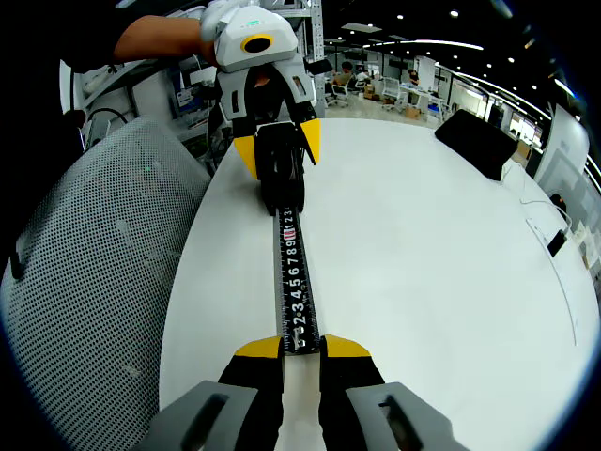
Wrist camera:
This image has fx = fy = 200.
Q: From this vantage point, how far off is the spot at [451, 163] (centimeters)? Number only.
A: 31.1
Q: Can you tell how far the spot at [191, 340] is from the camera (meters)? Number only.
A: 0.127
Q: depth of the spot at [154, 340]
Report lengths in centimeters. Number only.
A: 13.4
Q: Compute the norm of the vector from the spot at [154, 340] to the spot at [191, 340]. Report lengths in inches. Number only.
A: 2.2
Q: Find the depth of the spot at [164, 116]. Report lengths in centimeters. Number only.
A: 160.6
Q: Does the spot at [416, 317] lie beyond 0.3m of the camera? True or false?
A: false
